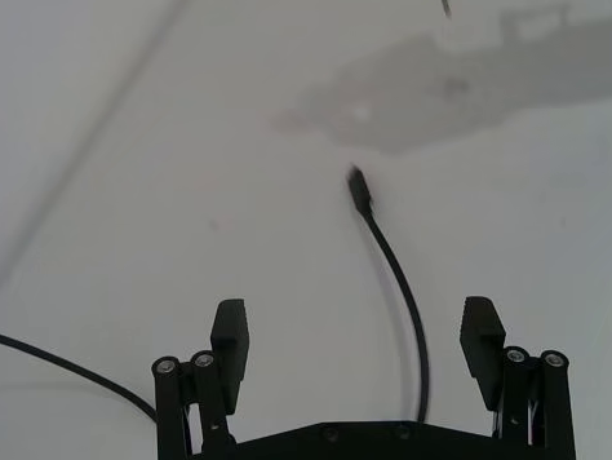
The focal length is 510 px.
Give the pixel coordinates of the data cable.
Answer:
(402, 282)

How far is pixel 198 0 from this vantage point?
0.517 metres

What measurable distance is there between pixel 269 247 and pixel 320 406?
10.8 cm

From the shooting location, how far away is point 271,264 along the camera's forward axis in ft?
1.030

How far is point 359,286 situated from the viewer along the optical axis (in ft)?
0.946

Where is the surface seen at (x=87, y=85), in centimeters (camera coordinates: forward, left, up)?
(47.3, 19.6, 12.9)

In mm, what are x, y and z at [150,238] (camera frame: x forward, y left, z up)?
(358, 107, -6)

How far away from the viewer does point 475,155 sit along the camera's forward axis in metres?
0.314

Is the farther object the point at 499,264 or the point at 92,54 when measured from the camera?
the point at 92,54

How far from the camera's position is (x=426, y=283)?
10.87 inches

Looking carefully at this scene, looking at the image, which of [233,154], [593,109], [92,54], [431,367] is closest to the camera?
[431,367]

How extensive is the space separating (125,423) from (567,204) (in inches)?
10.88

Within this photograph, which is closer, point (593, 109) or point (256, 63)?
point (593, 109)

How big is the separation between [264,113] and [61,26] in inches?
7.93

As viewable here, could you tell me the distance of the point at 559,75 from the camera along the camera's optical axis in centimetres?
33.2

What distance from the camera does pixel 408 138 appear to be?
33.7 centimetres

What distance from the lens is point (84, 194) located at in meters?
0.406

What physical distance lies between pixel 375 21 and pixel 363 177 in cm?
16.4
